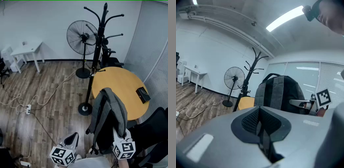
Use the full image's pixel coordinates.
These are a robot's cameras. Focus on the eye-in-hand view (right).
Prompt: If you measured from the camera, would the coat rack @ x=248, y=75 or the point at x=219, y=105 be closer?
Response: coat rack @ x=248, y=75

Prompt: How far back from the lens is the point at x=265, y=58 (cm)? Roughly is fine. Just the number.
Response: 261

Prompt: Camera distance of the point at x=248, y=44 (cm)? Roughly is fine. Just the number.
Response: 195

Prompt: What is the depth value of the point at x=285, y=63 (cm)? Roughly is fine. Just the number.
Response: 171

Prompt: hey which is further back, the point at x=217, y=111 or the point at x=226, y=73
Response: point at x=226, y=73

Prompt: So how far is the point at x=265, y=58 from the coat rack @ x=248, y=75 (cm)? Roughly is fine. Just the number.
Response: 234

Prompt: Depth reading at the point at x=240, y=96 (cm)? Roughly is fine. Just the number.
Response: 72

